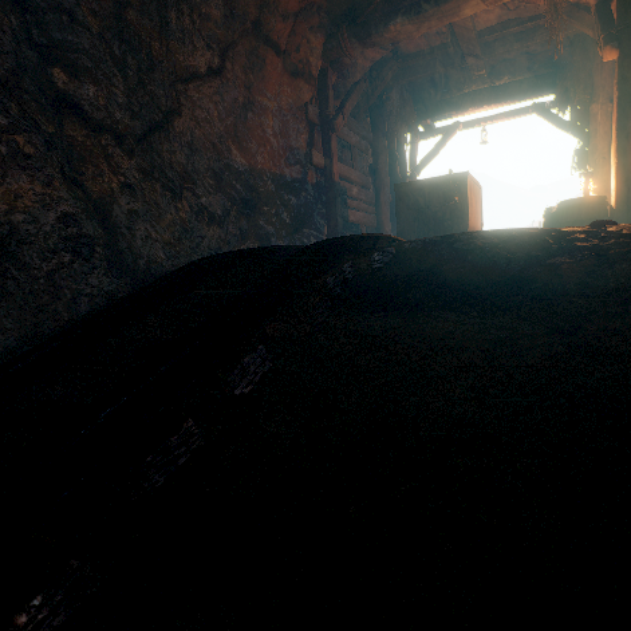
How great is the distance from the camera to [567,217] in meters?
6.17

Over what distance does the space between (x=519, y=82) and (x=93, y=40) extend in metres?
9.46

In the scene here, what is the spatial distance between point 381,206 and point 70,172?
7028mm

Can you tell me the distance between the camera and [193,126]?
555 cm

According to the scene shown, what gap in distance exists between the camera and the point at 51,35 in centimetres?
393

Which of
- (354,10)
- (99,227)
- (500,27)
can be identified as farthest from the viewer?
(500,27)

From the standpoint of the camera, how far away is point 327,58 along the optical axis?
282 inches

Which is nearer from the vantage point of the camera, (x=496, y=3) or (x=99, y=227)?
(x=99, y=227)

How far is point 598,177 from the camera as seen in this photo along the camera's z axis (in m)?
7.88

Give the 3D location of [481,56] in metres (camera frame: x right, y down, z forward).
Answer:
(3.07, -4.74, 8.27)

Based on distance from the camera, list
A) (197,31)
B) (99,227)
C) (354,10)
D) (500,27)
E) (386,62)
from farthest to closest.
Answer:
(386,62)
(500,27)
(354,10)
(197,31)
(99,227)

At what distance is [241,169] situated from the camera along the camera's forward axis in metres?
6.58

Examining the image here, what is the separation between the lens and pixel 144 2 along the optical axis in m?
4.72

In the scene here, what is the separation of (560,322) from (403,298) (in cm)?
82

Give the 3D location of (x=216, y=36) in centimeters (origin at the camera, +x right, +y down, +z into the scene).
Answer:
(-128, -360, 592)

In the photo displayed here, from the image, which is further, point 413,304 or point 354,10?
point 354,10

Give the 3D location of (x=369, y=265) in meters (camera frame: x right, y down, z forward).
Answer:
(0.28, -0.25, 2.23)

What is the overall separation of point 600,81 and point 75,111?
834cm

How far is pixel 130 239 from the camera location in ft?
13.7

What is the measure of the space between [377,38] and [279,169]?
7.71 ft

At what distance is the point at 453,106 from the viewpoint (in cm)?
1098

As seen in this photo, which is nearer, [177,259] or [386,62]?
[177,259]

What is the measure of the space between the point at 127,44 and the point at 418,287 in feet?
13.6
